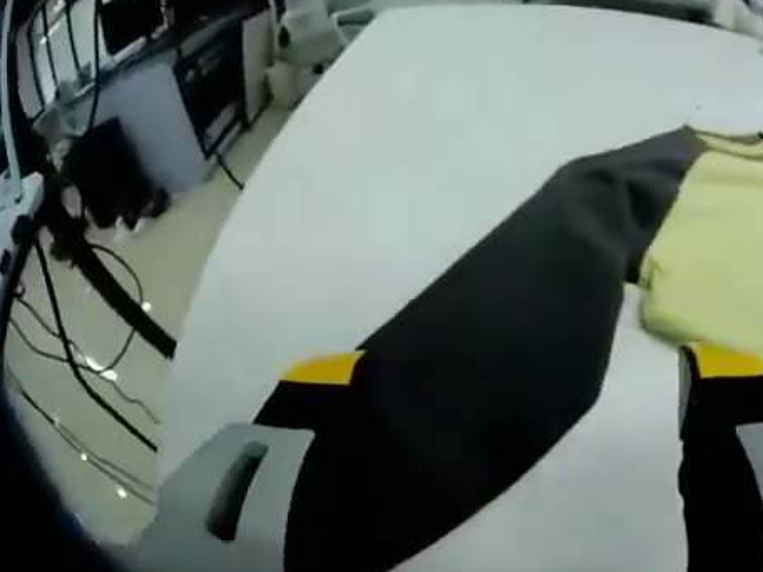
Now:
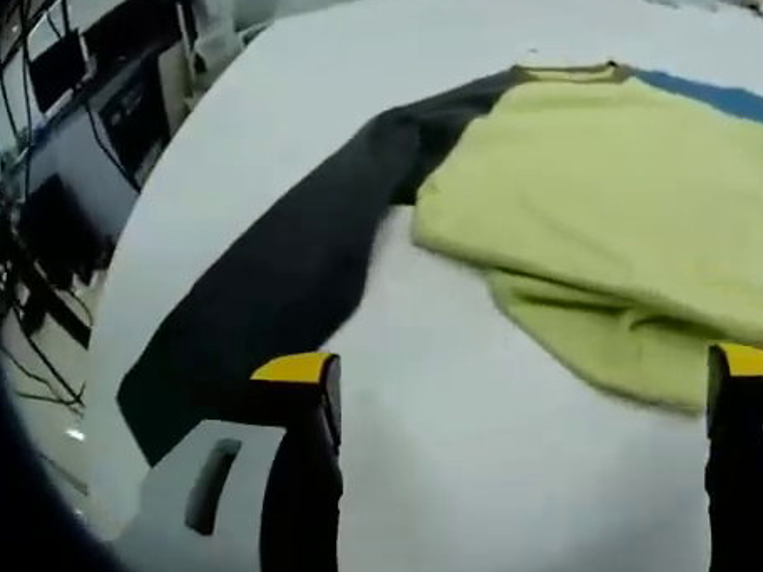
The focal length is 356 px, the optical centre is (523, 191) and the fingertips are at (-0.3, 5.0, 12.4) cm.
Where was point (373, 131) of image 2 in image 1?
[578, 185]
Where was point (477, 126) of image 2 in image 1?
[681, 199]
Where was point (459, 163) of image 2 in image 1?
[671, 238]
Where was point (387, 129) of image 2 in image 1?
[590, 185]
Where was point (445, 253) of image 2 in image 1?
[664, 334]
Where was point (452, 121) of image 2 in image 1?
[651, 187]
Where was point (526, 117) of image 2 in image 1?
[712, 193]
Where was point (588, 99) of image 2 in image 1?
[755, 178]
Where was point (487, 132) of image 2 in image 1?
[687, 207]
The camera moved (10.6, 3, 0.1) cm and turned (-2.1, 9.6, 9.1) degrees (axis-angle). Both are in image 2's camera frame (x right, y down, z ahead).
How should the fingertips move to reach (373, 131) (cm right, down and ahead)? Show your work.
In image 1: (578, 185)
Lens distortion: too large to triangulate
Depth ≈ 25.2 cm
Right of the camera ≈ -11.4 cm
Down from the camera ≈ -4.6 cm
Offset = (right, down, depth) − fingertips = (-11.4, -4.6, 25.2) − (-0.3, 5.0, 12.4) = (-11.1, -9.6, 12.8) cm
Between the fingers? no
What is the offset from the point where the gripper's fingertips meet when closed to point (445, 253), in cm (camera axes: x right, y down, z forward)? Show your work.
In image 1: (664, 334)
Lens distortion: too large to triangulate
Depth ≈ 18.4 cm
Right of the camera = (x − centre x) × depth ÷ focal length = (445 − 523) × 18.4 ÷ 356 = -4.0 cm
Down from the camera = (y − centre y) × depth ÷ focal length = (253 − 191) × 18.4 ÷ 356 = 3.2 cm
Offset = (right, down, depth) − fingertips = (-4.0, 3.2, 18.4) − (-0.3, 5.0, 12.4) = (-3.7, -1.8, 6.0) cm
Between the fingers? no
